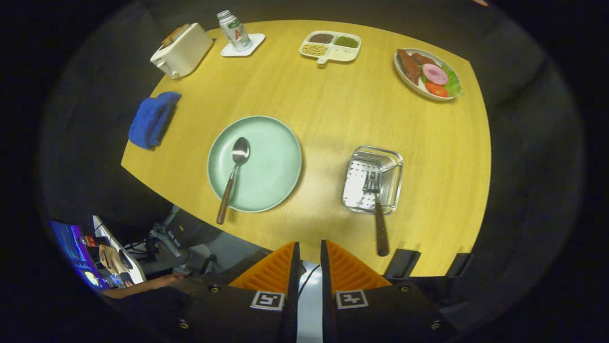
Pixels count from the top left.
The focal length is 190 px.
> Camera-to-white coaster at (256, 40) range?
~45.1 cm.
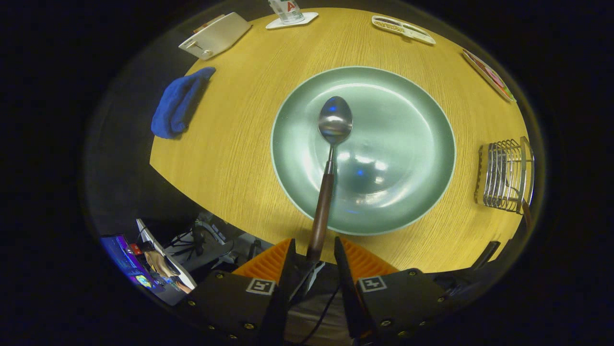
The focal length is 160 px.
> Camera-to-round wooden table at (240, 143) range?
~22.1 cm.
